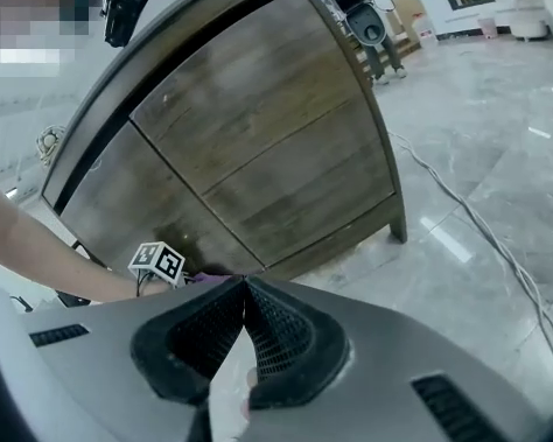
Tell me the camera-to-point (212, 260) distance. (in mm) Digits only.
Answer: 408
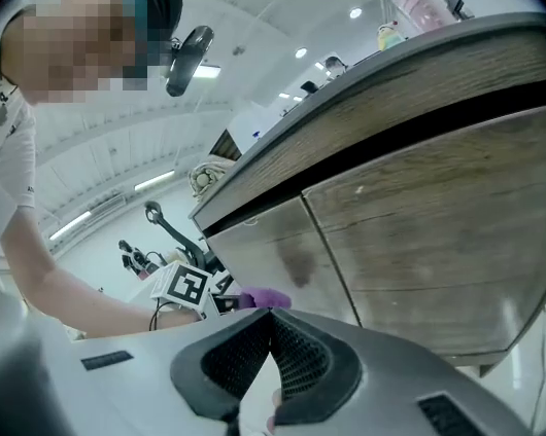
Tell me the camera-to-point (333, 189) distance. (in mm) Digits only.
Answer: 188
